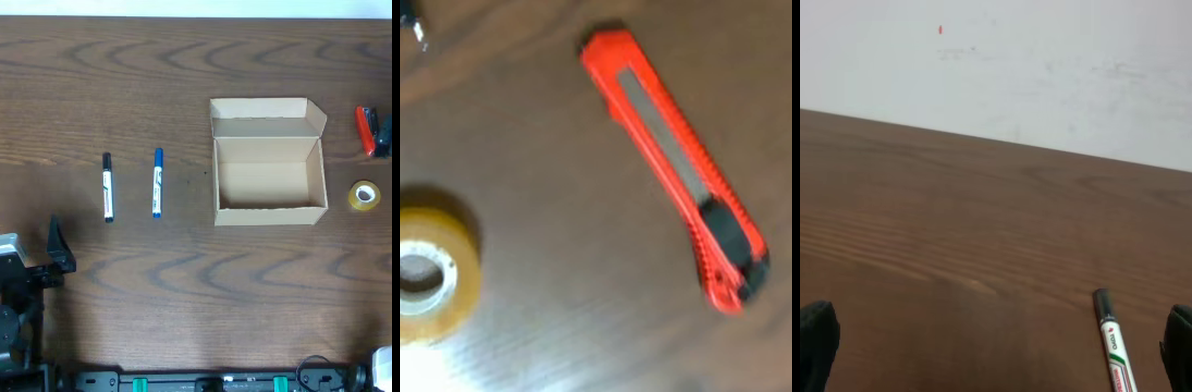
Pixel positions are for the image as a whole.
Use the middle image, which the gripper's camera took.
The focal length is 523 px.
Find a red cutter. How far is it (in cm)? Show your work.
Position in the image: (675, 169)
Edge pixels: (608, 29), (751, 297)
Apparent size = sqrt((751 - 608)^2 + (297 - 29)^2) = 304 px
Physical size ≈ 14.5 cm
Distance from the camera = focal length * physical size / apparent size = 523 * 14.5 / 304 = 24.9 cm
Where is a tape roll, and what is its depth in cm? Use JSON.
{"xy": [413, 270], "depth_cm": 23.5}
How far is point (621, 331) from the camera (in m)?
0.257
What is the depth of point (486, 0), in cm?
22.0
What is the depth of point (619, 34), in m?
0.227
